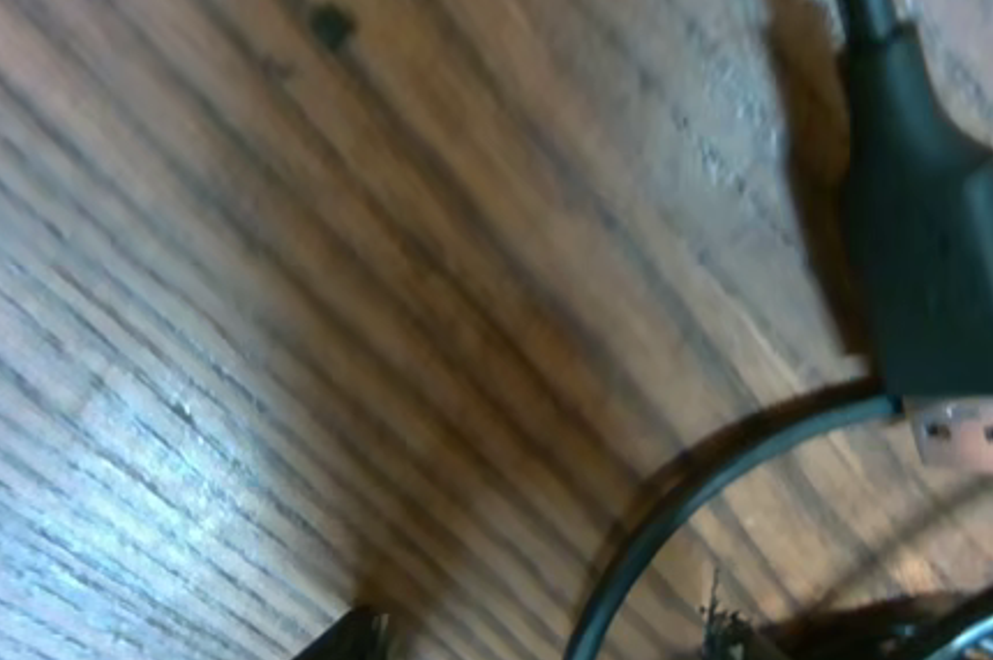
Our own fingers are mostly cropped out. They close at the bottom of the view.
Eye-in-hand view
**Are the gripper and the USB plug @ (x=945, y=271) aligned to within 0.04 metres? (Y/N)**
N

